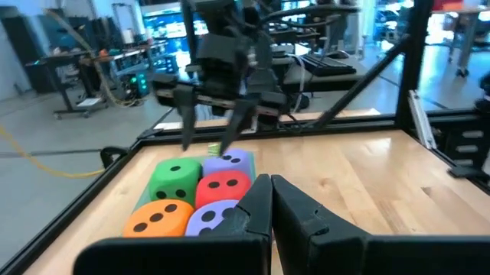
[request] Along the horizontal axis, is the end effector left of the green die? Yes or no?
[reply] No
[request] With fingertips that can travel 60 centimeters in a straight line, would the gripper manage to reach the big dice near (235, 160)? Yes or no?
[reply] Yes
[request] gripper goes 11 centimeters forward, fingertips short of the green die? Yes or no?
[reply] Yes
